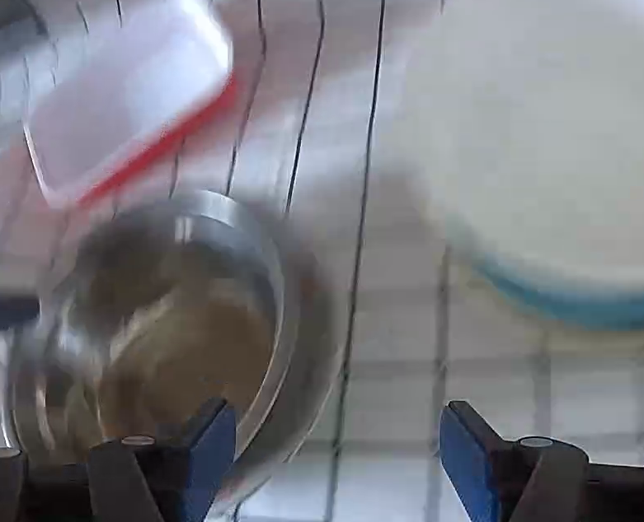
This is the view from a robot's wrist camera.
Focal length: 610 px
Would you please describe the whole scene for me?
A shiny metal vessel sits at the lower left, with a white and red rectangular container behind it and a large round white object with a blue edge at the upper right. They rest on a light, checked surface, and the image is rather blurry. Two dark gripper fingers with blue inner sides are visible along the bottom.
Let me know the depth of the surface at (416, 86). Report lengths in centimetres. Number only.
21.8
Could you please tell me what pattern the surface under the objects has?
It is a pale surface with a grid of dark lines.
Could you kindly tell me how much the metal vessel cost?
Sorry, I can't tell from the photo.
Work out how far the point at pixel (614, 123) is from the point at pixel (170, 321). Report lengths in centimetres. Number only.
25.9
